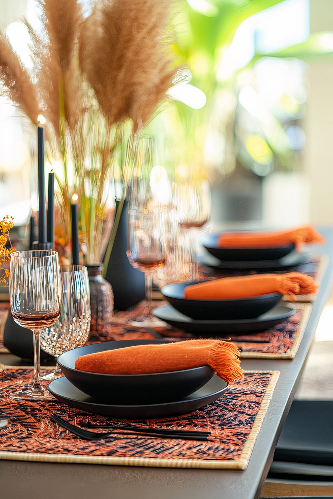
**Question:** What is the longest dimension of the black cutlery at column 132, row 433? Answer in metres.
**Answer:** 0.22

**Question:** longest dimension the burnt orange napkin at column 166, row 358
Answer in metres.
**Answer:** 0.23

**Question:** For this image, determine the depth of the black plate at column 138, row 410. Answer in metres.
**Answer:** 1.31

